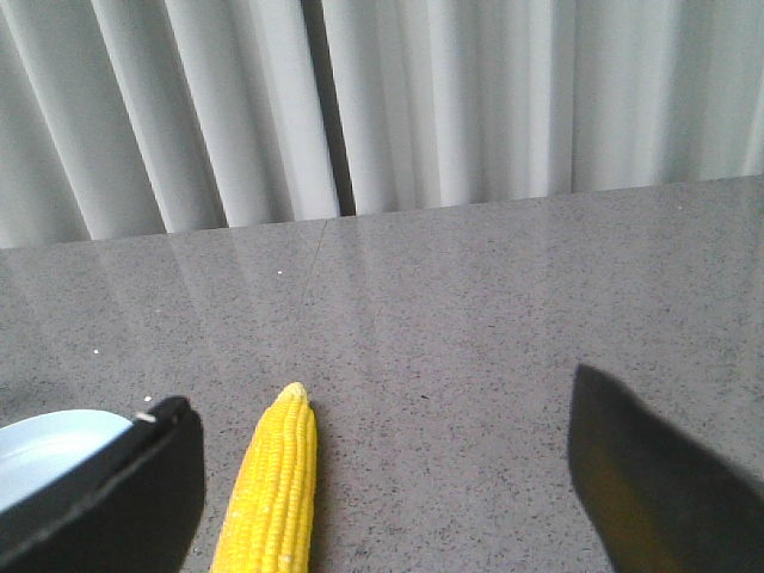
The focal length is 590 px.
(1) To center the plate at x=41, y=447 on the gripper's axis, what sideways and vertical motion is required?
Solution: left by 26.2 centimetres, then down by 21.2 centimetres
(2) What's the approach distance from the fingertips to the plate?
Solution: 27.7 centimetres
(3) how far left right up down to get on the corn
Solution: left by 6.3 centimetres, then down by 16.6 centimetres
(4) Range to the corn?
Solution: 32.0 centimetres
